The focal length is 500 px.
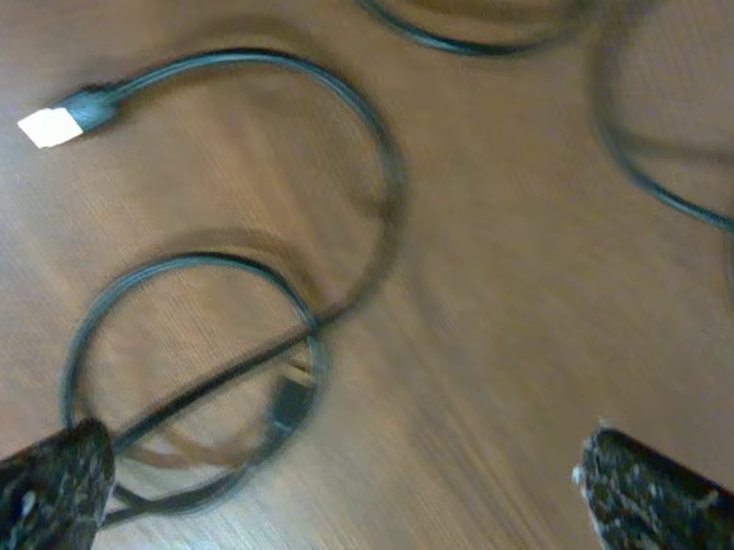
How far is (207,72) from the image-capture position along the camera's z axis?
0.699 feet

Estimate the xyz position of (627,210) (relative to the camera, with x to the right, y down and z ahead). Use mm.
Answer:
(131, -33, 250)

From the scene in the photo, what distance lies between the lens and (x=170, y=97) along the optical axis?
21.2 cm

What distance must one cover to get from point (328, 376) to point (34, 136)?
0.165 metres

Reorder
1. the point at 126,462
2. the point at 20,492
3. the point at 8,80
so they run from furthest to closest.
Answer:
the point at 126,462
the point at 8,80
the point at 20,492

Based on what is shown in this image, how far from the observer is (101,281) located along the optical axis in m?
0.217

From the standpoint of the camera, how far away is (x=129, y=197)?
21.5 centimetres

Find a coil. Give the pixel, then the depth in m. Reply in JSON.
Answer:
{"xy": [190, 367], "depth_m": 0.227}

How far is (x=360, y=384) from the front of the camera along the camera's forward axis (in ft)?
0.787

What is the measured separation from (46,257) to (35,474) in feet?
0.568

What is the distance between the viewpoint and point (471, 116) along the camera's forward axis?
23.3cm

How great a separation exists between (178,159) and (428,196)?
0.114 meters

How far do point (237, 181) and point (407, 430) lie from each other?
0.473ft

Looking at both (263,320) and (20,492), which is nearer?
(20,492)

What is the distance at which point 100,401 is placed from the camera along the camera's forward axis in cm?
22.3

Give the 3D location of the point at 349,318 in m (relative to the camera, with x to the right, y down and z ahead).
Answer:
(-0.008, 0.021, 0.235)

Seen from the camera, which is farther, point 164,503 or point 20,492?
point 164,503

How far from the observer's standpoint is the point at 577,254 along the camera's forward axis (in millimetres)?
248
